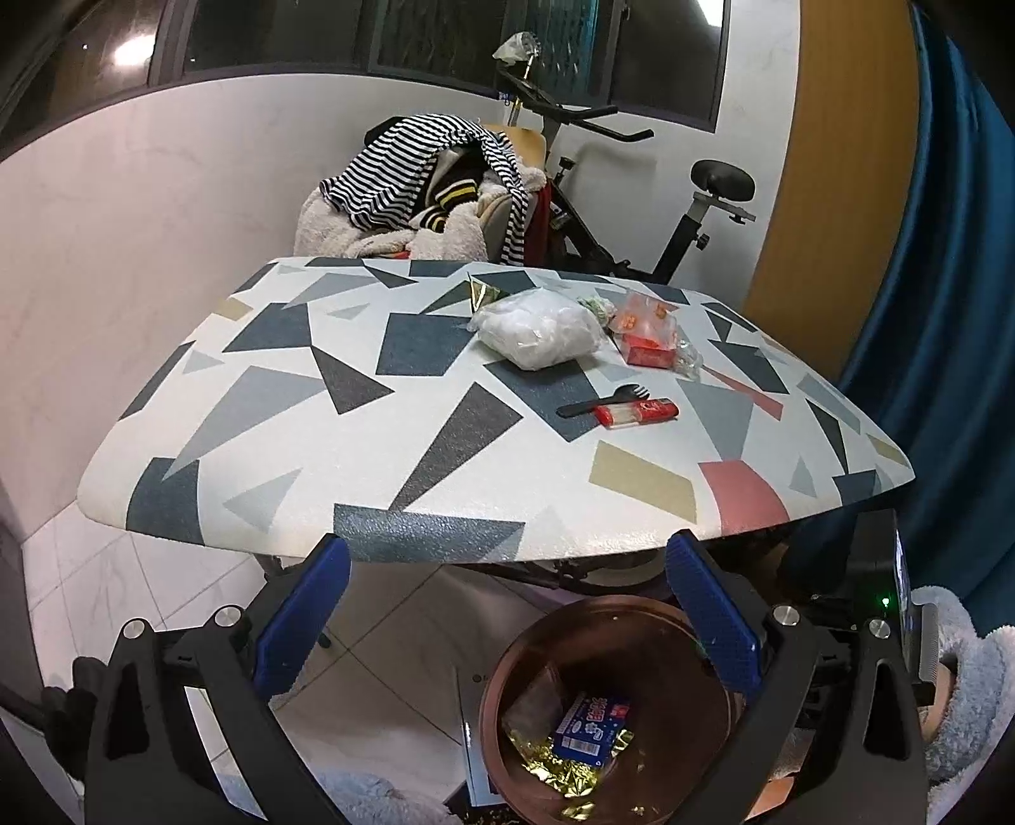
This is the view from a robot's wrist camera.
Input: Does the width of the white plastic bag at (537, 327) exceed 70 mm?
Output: Yes
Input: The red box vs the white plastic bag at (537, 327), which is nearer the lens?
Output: The white plastic bag
